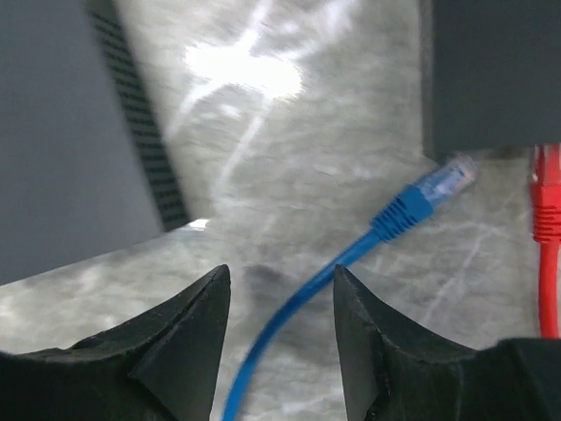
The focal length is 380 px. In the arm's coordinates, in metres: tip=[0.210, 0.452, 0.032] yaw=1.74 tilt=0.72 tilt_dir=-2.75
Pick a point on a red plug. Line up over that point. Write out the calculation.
Red plug: pixel (555, 184)
Going straight down, the gripper lands at: (289, 265)
Offset right in the picture ≈ 0.095 m
Offset up in the picture ≈ 0.038 m
Picture right, in the arm's axes = (cos(yaw), sin(yaw)) = (cos(1.74), sin(1.74)) = (-0.168, 0.986)
Picture up, in the arm's axes = (-sin(yaw), cos(yaw)) = (-0.986, -0.168)
Move = offset right × picture right + offset up × picture up = 0.095 × (-0.168, 0.986) + 0.038 × (-0.986, -0.168) = (-0.053, 0.087) m
New position = tip + move = (0.210, 0.452) + (-0.053, 0.087) = (0.157, 0.539) m
Distance to move = √((-0.053)² + 0.087²) = 0.102 m
Lined up before the move (within 0.02 m)? 0.102 ≥ 0.02, so no
